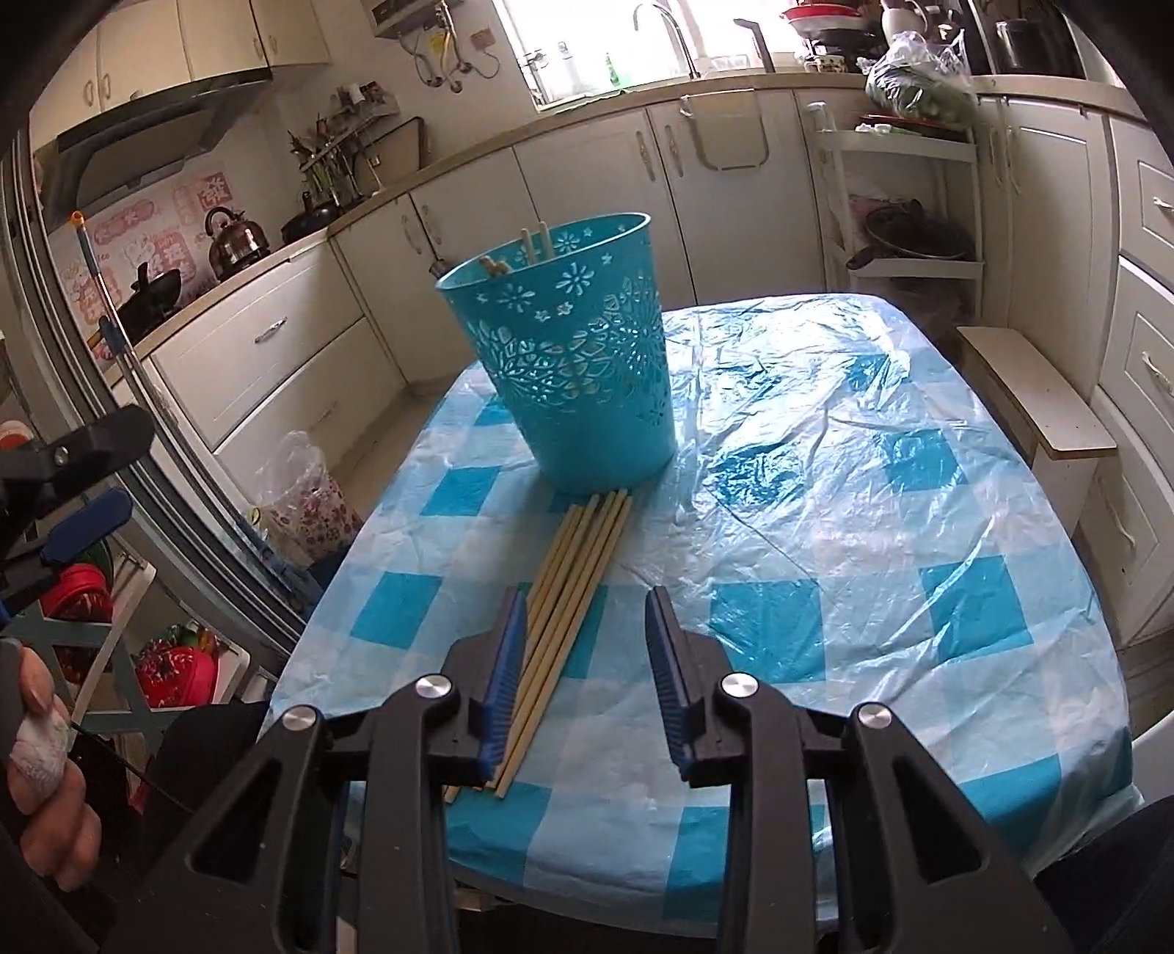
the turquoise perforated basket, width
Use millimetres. Close to 107 millimetres.
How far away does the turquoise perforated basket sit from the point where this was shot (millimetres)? I'd say 230 millimetres.
